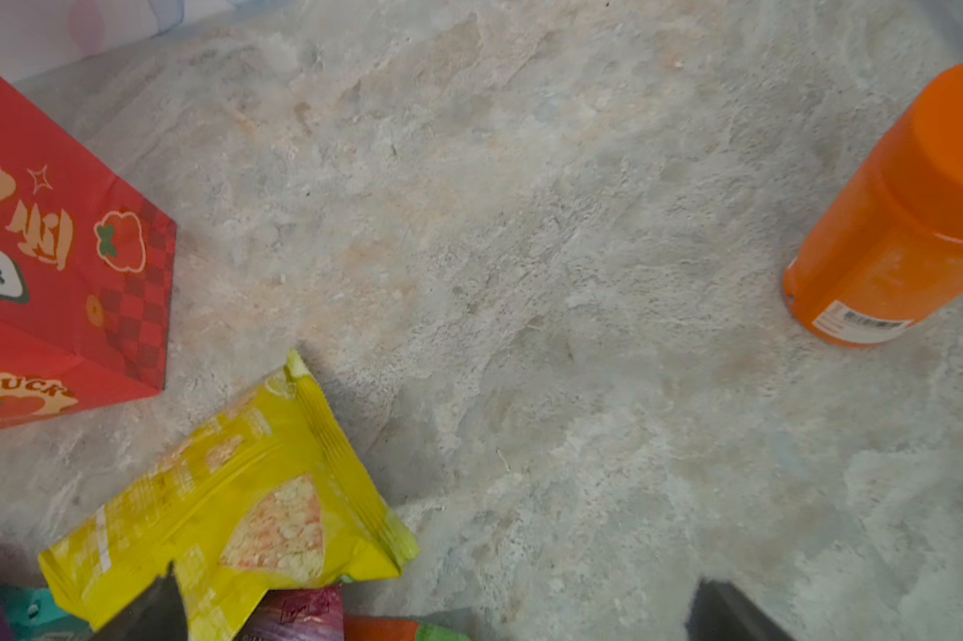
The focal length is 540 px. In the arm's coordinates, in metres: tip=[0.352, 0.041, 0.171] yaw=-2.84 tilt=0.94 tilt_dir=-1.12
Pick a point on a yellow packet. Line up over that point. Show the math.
Yellow packet: pixel (246, 513)
Going straight down, the gripper lands at: (511, 597)
Offset right in the image ≈ -0.094 m
Offset up in the image ≈ 0.029 m
Image right, in the arm's axes = (cos(yaw), sin(yaw)) = (cos(-2.84), sin(-2.84)) = (-0.955, -0.297)
Image up, in the arm's axes = (-sin(yaw), cos(yaw)) = (0.297, -0.955)
Move = offset right * image right + offset up * image up = -0.094 * (-0.955, -0.297) + 0.029 * (0.297, -0.955) = (0.098, 0.000) m
Goal = tip + move = (0.352, 0.041) + (0.098, 0.000) = (0.450, 0.041) m
Distance to move = sqrt(0.098^2 + 0.000^2) = 0.098 m
Already lined up (within 0.02 m)? 0.098 >= 0.02, so no
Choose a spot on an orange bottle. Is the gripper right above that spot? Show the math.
Orange bottle: pixel (942, 214)
Going straight down, the gripper lands at: (511, 597)
Offset right in the image ≈ 0.145 m
Offset up in the image ≈ 0.097 m
Image right, in the arm's axes = (cos(yaw), sin(yaw)) = (cos(-2.84), sin(-2.84)) = (-0.955, -0.297)
Image up, in the arm's axes = (-sin(yaw), cos(yaw)) = (0.297, -0.955)
Move = offset right * image right + offset up * image up = 0.145 * (-0.955, -0.297) + 0.097 * (0.297, -0.955) = (-0.110, -0.136) m
Goal = tip + move = (0.352, 0.041) + (-0.110, -0.136) = (0.242, -0.095) m
Distance to move = sqrt((-0.110)^2 + (-0.136)^2) = 0.175 m
Lined up (within 0.02 m)? 0.175 >= 0.02, so no
